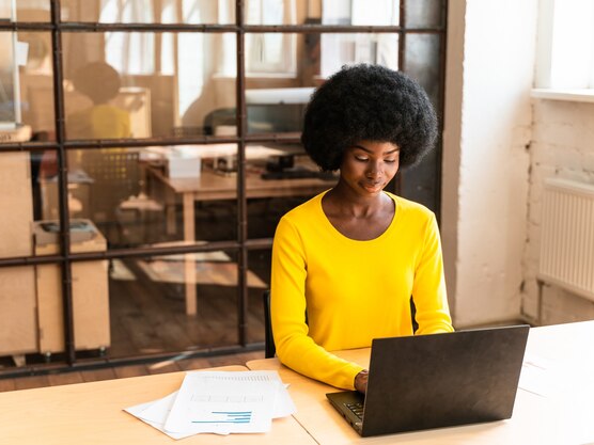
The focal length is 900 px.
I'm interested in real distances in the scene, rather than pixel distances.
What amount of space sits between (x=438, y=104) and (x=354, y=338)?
2.18 meters

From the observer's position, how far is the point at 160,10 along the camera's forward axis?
3.65 m

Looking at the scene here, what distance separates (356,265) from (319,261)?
3.6 inches

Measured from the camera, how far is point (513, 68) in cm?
412

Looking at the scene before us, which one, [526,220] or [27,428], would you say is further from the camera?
[526,220]

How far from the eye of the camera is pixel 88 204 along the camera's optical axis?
369cm

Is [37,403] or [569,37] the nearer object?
[37,403]

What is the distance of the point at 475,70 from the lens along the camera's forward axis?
4067 mm

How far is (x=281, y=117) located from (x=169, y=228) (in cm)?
69

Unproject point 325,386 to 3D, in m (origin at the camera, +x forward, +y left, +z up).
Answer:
(1.94, -0.06, -0.35)

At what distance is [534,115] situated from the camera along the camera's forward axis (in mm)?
4163

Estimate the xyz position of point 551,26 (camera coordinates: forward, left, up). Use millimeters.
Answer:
(4005, -1132, 873)

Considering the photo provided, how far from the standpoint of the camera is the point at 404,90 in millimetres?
2205

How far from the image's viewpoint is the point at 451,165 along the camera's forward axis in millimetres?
4180

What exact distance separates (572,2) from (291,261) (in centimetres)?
243

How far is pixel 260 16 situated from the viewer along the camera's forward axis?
3.81 meters

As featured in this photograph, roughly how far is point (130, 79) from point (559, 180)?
1896 mm

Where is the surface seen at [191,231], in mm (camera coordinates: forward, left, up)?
(3886, 455, -37)

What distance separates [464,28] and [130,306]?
1912 mm

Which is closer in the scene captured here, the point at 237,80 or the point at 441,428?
the point at 441,428

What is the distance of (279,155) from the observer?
13.0ft
